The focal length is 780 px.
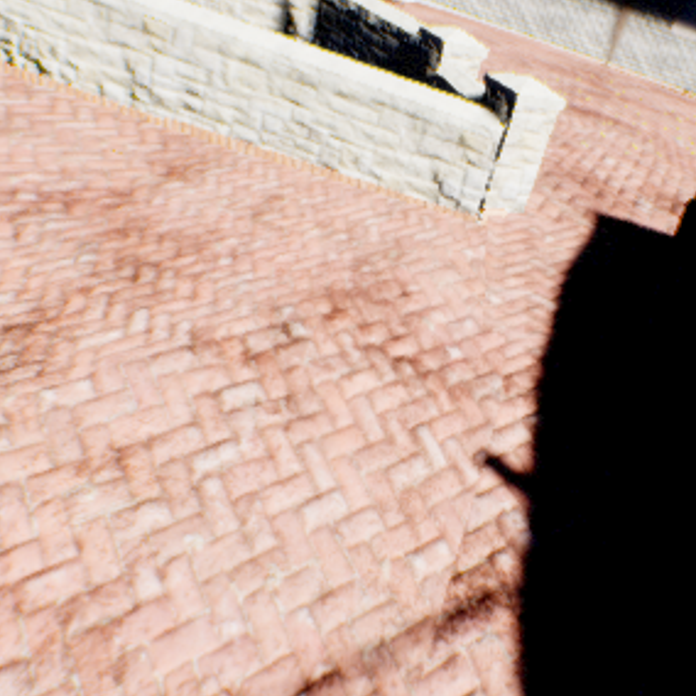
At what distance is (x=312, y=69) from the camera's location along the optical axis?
574 cm

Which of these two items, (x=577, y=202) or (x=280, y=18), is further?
(x=280, y=18)

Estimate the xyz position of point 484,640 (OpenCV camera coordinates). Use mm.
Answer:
(617, 1287, 3426)

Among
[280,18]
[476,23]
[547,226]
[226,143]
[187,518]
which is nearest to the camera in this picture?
[187,518]

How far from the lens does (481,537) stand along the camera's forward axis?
3.81m

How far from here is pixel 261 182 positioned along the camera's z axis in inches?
231

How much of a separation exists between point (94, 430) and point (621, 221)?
4.52m

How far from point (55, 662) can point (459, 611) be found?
63.3 inches

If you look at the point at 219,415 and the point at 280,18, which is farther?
the point at 280,18

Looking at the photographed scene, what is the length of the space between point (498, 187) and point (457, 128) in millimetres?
523

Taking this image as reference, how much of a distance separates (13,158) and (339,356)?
2.76 metres

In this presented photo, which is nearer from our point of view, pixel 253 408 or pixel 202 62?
pixel 253 408

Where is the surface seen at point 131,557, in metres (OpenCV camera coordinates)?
(-0.84, 0.84, 3.38)

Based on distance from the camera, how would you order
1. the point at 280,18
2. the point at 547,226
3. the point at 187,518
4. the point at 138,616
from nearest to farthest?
the point at 138,616 < the point at 187,518 < the point at 547,226 < the point at 280,18

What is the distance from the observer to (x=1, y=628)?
310cm

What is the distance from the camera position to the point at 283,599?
3392 mm

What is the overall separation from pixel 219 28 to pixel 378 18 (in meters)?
1.90

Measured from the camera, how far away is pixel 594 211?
6.38m

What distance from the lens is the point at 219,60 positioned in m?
5.99

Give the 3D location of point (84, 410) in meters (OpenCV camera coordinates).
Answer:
(-1.16, 0.28, 3.82)

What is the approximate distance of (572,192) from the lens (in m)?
6.69

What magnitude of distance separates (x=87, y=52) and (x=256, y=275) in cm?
275

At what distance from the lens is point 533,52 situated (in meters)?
14.8
